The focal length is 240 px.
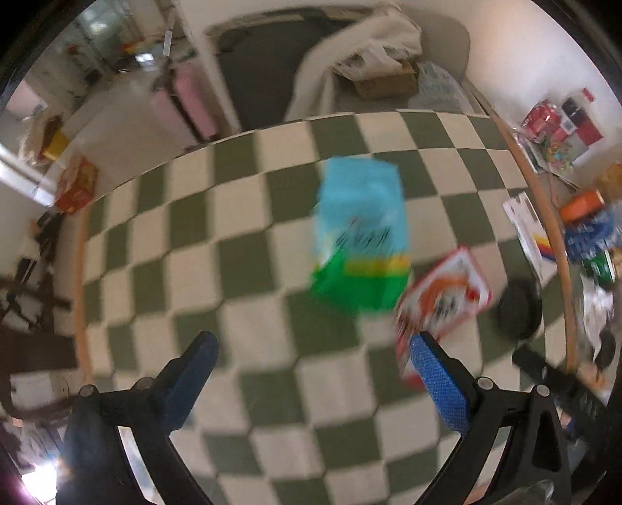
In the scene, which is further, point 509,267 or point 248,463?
point 509,267

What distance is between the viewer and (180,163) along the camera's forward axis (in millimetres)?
346

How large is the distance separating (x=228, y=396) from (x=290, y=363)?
0.096m

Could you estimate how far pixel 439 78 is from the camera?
0.541 meters

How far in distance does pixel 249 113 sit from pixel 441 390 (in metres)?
1.264

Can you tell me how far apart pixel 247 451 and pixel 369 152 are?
47.0 centimetres

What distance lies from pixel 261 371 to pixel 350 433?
0.139 meters

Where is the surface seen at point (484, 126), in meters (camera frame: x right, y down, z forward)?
(0.368, -0.305, 0.361)

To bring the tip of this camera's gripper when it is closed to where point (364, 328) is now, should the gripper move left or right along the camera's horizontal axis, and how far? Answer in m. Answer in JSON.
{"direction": "right", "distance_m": 0.058}

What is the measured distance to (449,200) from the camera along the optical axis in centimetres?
31.6

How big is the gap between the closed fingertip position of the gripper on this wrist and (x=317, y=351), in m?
0.155

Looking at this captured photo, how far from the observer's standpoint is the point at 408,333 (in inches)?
10.31

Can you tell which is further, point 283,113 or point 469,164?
point 283,113

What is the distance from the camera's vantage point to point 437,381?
0.087 meters

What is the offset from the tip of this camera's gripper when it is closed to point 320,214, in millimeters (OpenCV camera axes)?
(5, -93, 138)

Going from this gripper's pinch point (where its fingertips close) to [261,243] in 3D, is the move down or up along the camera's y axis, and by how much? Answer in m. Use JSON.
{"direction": "up", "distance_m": 0.063}

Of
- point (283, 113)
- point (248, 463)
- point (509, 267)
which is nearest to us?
point (248, 463)

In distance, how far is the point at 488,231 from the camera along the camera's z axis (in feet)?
0.993

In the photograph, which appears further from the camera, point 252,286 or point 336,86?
point 336,86

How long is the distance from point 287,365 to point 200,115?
134.8 centimetres

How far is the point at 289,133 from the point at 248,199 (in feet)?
0.453

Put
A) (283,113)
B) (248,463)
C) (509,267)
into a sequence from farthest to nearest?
(283,113)
(509,267)
(248,463)

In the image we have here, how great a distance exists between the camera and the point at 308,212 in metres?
0.313

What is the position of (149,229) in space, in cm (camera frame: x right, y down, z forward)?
(-27.3, -5.9, 31.6)

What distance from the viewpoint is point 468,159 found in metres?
0.337

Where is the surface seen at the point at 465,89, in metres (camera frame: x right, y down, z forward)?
(0.495, -0.587, 0.514)

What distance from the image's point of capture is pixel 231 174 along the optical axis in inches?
13.12
